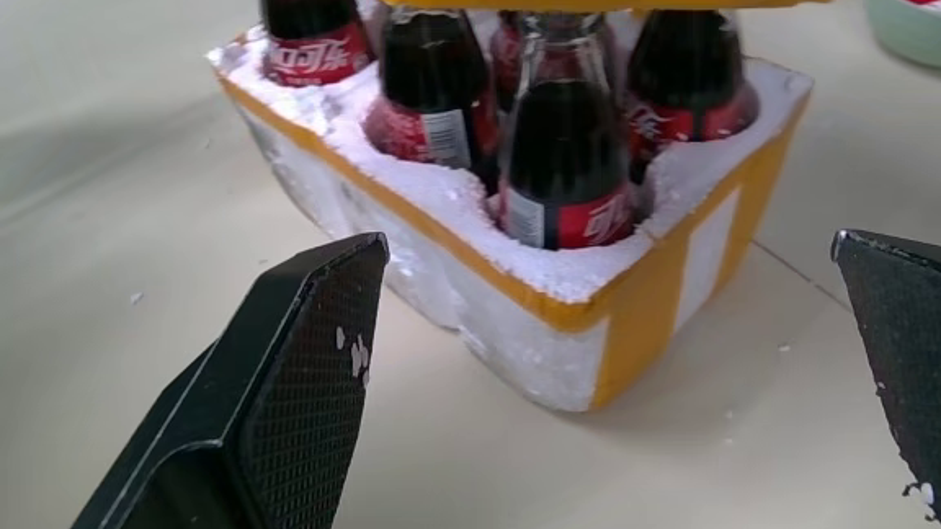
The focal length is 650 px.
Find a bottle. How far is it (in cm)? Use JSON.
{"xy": [564, 151], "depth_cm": 20.6}
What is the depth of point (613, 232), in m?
0.230
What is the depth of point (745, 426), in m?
0.287
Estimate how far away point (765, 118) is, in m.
0.263
